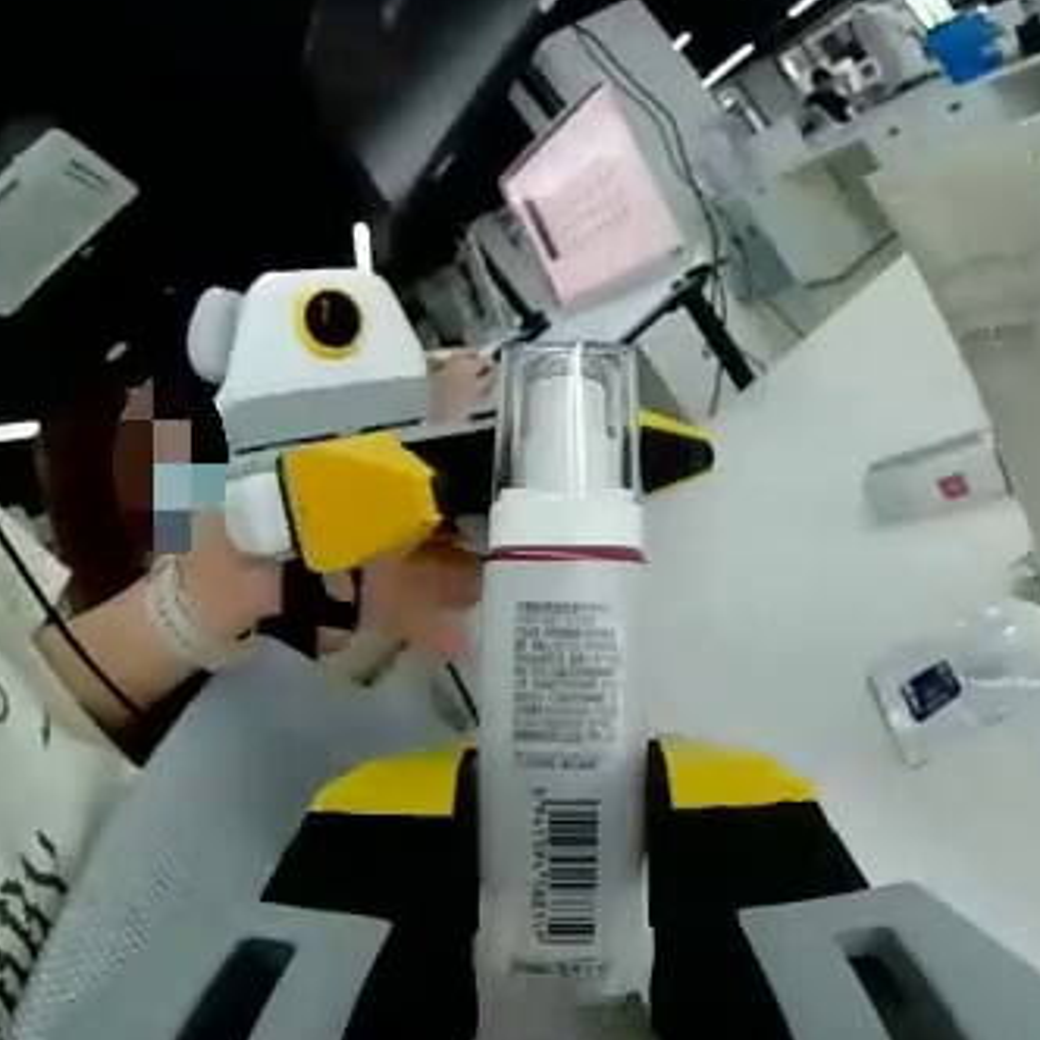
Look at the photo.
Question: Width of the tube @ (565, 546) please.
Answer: roughly 2.3 cm

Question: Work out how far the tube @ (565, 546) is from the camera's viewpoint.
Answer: roughly 10.7 cm

